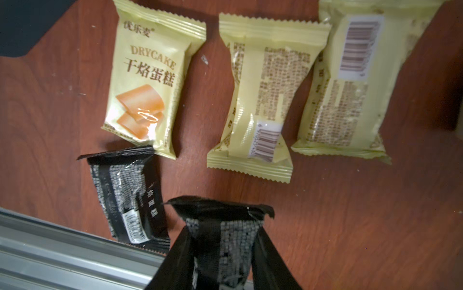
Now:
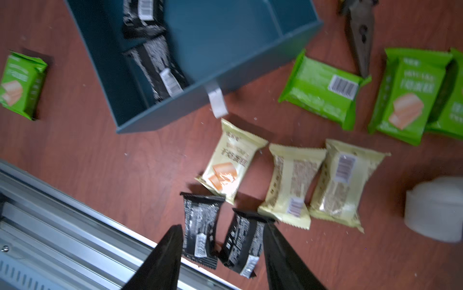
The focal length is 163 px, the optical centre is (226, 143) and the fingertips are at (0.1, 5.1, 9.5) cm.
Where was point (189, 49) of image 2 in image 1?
out of view
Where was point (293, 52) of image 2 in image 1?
out of view
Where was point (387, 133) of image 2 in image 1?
out of view
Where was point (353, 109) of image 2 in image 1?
out of view
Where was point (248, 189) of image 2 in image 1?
[193, 130]
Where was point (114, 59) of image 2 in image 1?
out of view
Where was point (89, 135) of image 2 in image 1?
out of view
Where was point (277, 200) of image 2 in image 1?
[232, 132]
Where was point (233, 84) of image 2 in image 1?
out of view
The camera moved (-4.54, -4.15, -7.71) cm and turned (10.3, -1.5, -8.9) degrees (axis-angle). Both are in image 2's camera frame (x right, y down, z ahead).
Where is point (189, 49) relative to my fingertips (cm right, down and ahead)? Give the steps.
Same point in image 1: out of view, so can't triangulate
Estimated depth ≈ 19.2 cm
Right of the camera ≈ -4.4 cm
Down from the camera ≈ -10.3 cm
Offset = (right, down, depth) - fingertips = (-4.4, -10.3, 19.2) - (0.1, 5.1, 9.5) = (-4.5, -15.4, 9.7) cm
Would the fingertips close on that exact spot? no
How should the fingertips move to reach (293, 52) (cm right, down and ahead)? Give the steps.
Same point in image 1: out of view, so can't triangulate
Estimated depth ≈ 15.4 cm
Right of the camera ≈ 6.4 cm
Down from the camera ≈ -8.0 cm
Offset = (right, down, depth) - fingertips = (6.4, -8.0, 15.4) - (0.1, 5.1, 9.5) = (6.3, -13.1, 5.9) cm
Would the fingertips close on that exact spot? no
